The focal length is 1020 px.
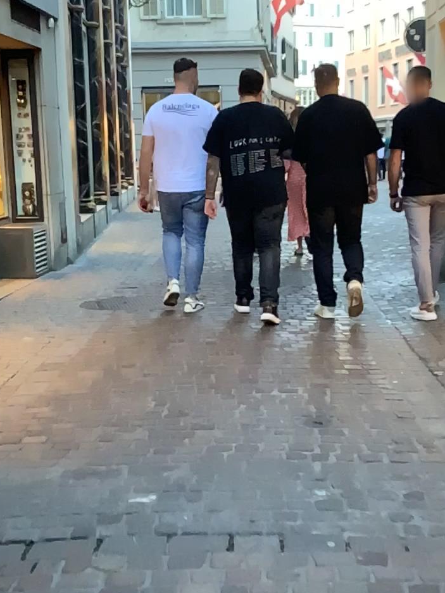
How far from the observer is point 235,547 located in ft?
10.6

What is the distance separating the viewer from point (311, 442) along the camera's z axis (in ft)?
14.5

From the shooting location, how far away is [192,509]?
3.62 m

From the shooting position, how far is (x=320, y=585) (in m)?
2.89

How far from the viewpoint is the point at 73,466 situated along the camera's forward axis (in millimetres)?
4103
